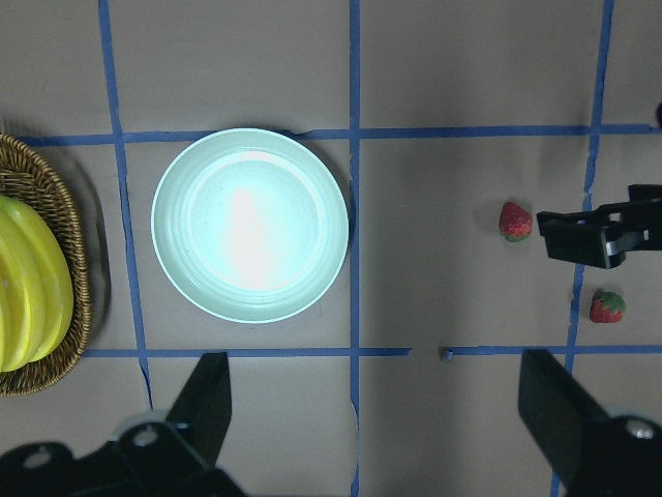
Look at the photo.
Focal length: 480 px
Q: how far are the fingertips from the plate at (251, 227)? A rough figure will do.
36 cm.

